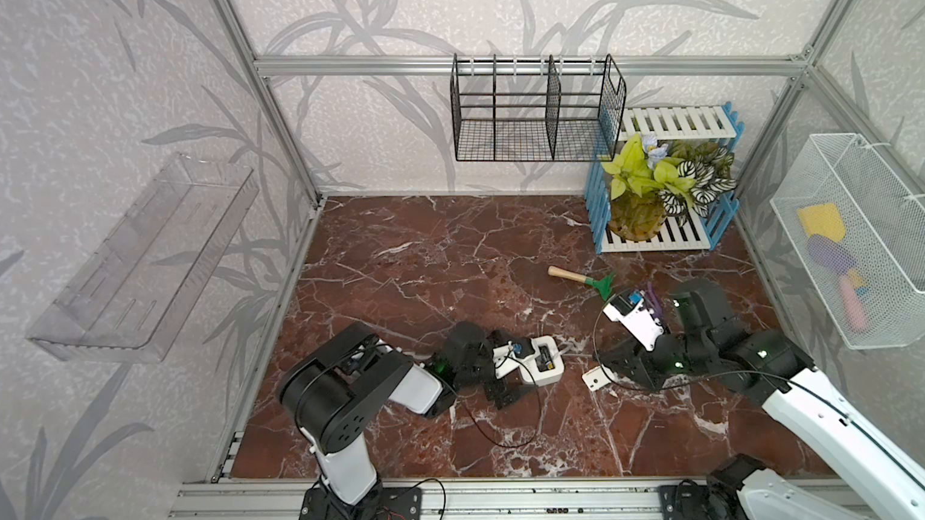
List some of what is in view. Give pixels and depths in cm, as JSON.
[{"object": "aluminium front rail", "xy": [452, 510], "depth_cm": 76.6}, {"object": "potted plant glass jar", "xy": [653, 183], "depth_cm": 92.1}, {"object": "green rake wooden handle", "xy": [604, 284], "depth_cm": 104.2}, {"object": "blue white slatted crate", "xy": [700, 230], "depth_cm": 112.9}]
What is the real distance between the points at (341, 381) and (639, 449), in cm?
58.0
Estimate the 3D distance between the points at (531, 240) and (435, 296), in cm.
28.4
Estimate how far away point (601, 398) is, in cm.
88.0
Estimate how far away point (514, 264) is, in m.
1.088
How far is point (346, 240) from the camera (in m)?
1.139
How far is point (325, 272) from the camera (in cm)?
107.3
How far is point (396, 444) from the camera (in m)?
0.824
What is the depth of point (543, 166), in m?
1.213
